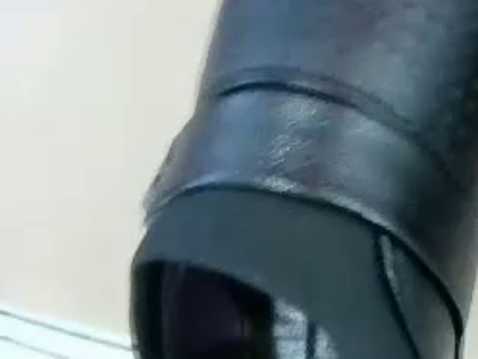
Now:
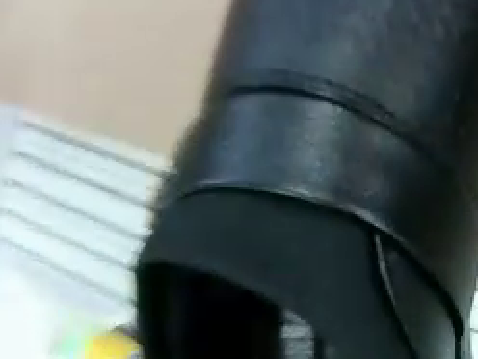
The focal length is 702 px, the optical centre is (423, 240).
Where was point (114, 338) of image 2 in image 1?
out of view
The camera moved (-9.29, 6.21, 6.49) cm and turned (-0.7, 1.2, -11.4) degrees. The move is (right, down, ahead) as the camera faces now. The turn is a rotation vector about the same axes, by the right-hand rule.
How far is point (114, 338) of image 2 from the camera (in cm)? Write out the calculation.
Match in image 1: out of view, so can't triangulate
Depth ≈ 55.5 cm
